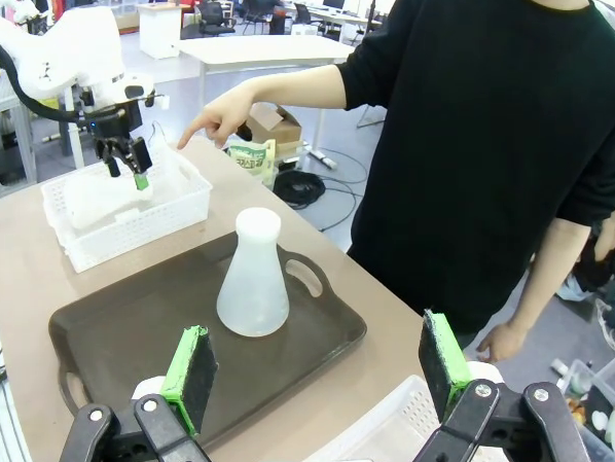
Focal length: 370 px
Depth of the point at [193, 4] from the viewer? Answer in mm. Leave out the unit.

5143

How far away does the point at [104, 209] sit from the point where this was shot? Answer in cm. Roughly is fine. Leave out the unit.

67

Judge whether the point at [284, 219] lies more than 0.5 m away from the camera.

Yes.

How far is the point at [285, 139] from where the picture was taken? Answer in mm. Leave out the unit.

2389

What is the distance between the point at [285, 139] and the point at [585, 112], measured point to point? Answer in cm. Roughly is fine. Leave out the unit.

214

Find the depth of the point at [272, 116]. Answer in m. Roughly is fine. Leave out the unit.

2.40

